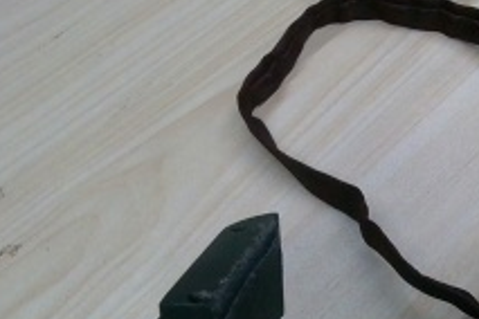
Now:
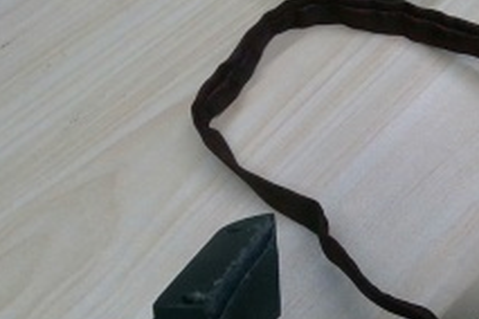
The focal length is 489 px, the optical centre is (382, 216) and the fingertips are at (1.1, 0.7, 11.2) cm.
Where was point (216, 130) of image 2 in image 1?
[258, 119]
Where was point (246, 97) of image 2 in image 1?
[287, 88]
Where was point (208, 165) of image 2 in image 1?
[252, 151]
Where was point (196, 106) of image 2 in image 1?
[241, 95]
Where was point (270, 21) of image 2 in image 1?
[312, 15]
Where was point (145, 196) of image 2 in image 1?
[190, 180]
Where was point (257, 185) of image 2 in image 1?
[299, 171]
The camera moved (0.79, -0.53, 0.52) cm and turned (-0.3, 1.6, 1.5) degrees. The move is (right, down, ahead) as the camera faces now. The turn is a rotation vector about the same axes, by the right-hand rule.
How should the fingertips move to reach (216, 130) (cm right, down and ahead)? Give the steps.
Match in image 1: (258, 119)
Lens distortion: small
With the camera's turn undone = (258, 119) rotated by (0.3, -1.6, -1.5) degrees = (241, 119)
Parallax in x = 241 − 216 = 25 px
Pixels from centre = 241 − 382 = -141 px
Depth = (focal length × move right − pixels from centre × move ahead) / parallax = (489 × 0.79 − (-141) × 0.52) / 25 = (386.31 − (-73.32)) / 25 = 459.63 / 25 = 18.4 cm
Right of the camera = (x − centre x) × depth / focal length = (216 − 382) × 18.4 / 489 = -6.2 cm
Down from the camera = (y − centre y) × depth / focal length = (130 − 216) × 18.4 / 489 = -3.2 cm
Offset = (right, down, depth) − fingertips = (-6.2, -3.2, 18.4) − (1.1, 0.7, 11.2) = (-7.3, -3.9, 7.2) cm
If I closed now, would that point be between the fingertips? no
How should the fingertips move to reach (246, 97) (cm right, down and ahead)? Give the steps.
Match in image 1: (287, 88)
Lens distortion: small
With the camera's turn undone = (287, 88) rotated by (0.3, -1.6, -1.5) degrees = (269, 87)
Parallax in x = 269 − 246 = 23 px
Pixels from centre = 269 − 382 = -113 px
Depth = (focal length × move right − pixels from centre × move ahead) / parallax = (489 × 0.79 − (-113) × 0.52) / 23 = (386.31 − (-58.76)) / 23 = 445.07 / 23 = 19.4 cm
Right of the camera = (x − centre x) × depth / focal length = (246 − 382) × 19.4 / 489 = -5.4 cm
Down from the camera = (y − centre y) × depth / focal length = (97 − 216) × 19.4 / 489 = -4.7 cm
Offset = (right, down, depth) − fingertips = (-5.4, -4.7, 19.4) − (1.1, 0.7, 11.2) = (-6.5, -5.4, 8.2) cm
If I closed now, would that point be between the fingertips? no
